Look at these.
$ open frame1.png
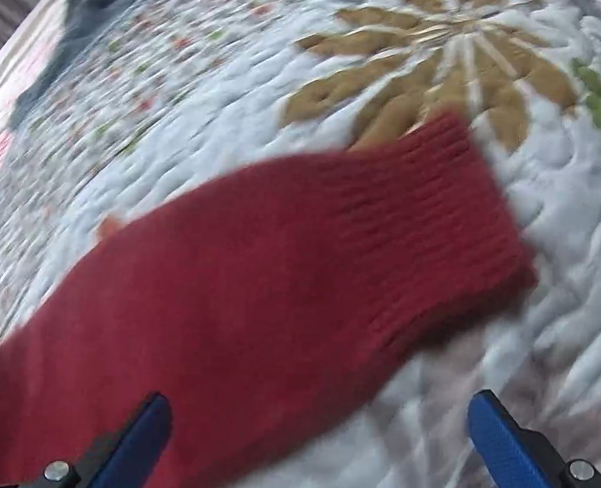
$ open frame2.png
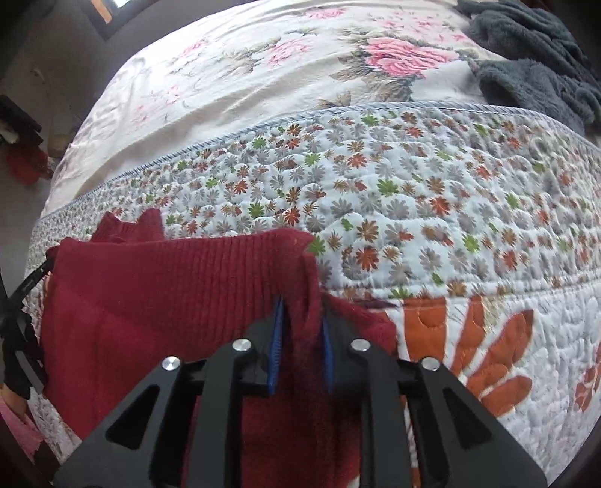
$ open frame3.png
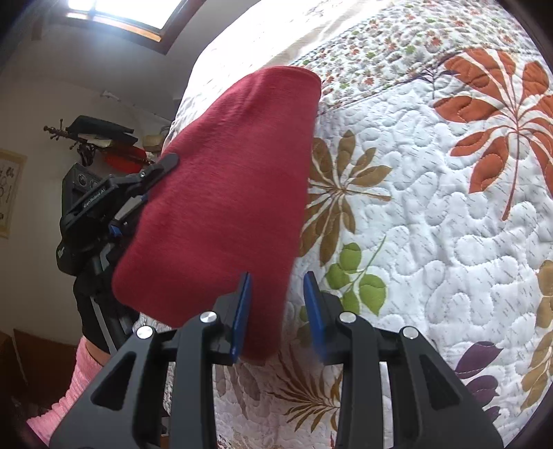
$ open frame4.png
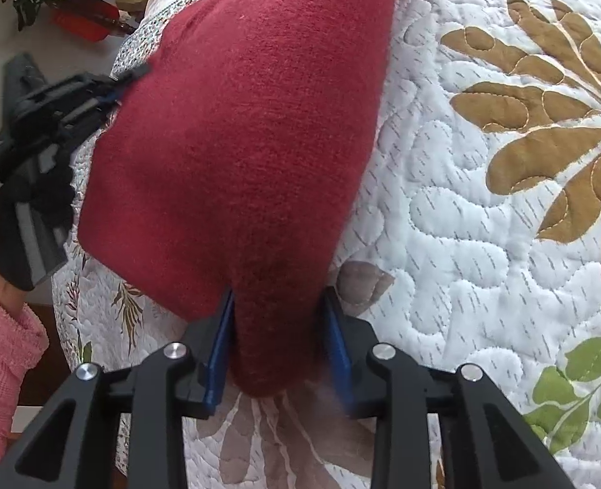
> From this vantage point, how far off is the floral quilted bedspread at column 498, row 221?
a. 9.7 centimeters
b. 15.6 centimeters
a.
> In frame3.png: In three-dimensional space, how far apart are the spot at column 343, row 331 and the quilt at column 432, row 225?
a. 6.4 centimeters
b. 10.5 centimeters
b.
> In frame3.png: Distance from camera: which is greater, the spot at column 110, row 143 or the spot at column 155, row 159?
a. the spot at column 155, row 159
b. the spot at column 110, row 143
a.
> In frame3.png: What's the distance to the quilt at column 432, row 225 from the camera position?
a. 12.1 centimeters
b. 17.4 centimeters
a.
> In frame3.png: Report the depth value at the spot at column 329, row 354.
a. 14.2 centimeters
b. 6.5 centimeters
b.
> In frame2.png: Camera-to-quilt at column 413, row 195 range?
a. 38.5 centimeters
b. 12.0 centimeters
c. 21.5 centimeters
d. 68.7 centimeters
b.
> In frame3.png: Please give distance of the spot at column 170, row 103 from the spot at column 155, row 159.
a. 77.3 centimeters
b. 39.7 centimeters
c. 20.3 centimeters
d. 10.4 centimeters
a.
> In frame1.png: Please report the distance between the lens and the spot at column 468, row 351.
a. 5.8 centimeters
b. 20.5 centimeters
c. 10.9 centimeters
c.
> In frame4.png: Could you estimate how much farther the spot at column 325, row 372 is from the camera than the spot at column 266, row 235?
2.1 centimeters.
